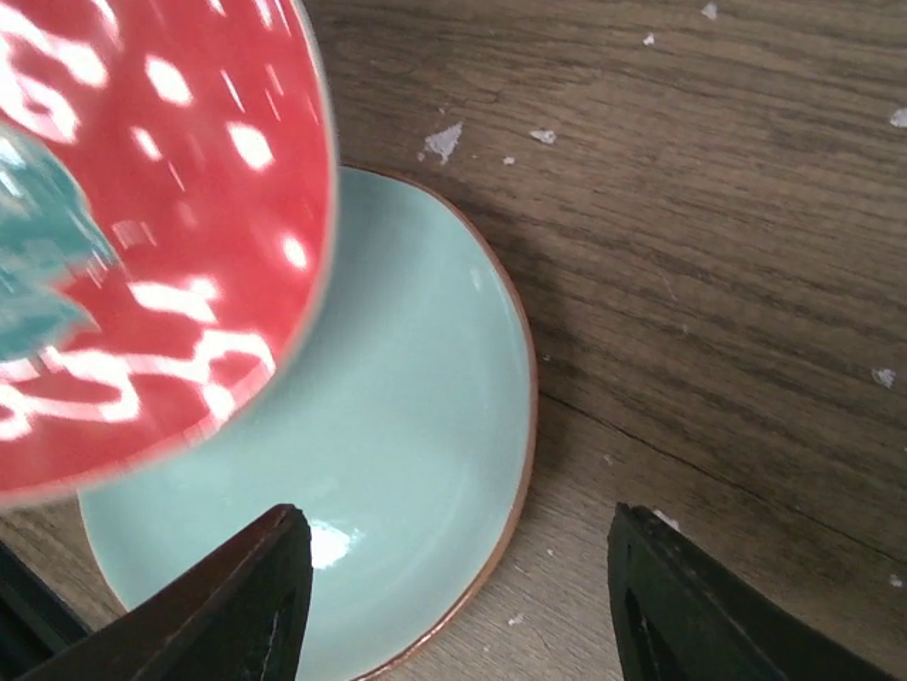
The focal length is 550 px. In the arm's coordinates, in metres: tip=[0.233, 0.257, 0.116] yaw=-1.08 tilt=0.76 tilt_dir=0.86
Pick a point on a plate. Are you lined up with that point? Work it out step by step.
Plate: pixel (404, 426)
Going straight down, the gripper lands at: (556, 515)
Error right in the picture ≈ -0.053 m
Error up in the picture ≈ 0.031 m
Picture right, in the arm's axes = (cos(yaw), sin(yaw)) = (cos(-1.08), sin(-1.08)) = (0.471, -0.882)
Picture up, in the arm's axes = (-sin(yaw), cos(yaw)) = (0.882, 0.471)
Move = error right * picture right + error up * picture up = -0.053 * (0.471, -0.882) + 0.031 * (0.882, 0.471) = (0.002, 0.061) m
Target = tip + move = (0.233, 0.257) + (0.002, 0.061) = (0.235, 0.318) m
Distance to move = sqrt(0.002^2 + 0.061^2) = 0.061 m
Lined up (within 0.02 m)? 0.061 >= 0.02, so no
